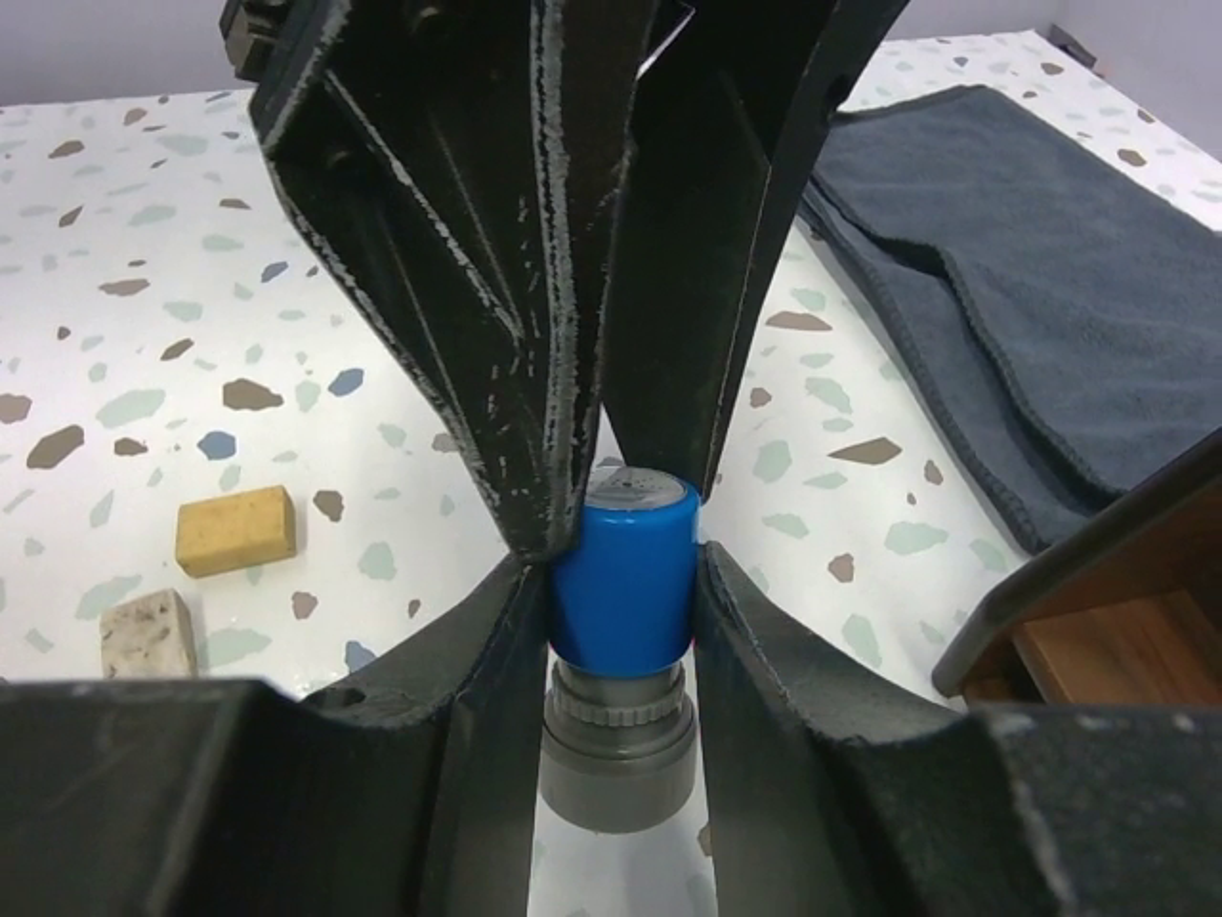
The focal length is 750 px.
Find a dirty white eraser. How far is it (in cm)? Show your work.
Pixel: (146, 631)
Edges: (102, 633), (191, 633)
Span in pixels = 191 − 102 = 89 px
Physical span ≈ 2.4 cm
Depth = focal length × physical span ÷ span in pixels = 750 × 2.4 ÷ 89 = 20.2 cm
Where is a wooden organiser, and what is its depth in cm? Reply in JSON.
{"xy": [1110, 619], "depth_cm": 17.8}
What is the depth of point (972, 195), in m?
0.363
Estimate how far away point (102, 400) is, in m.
0.284
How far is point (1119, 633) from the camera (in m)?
0.176
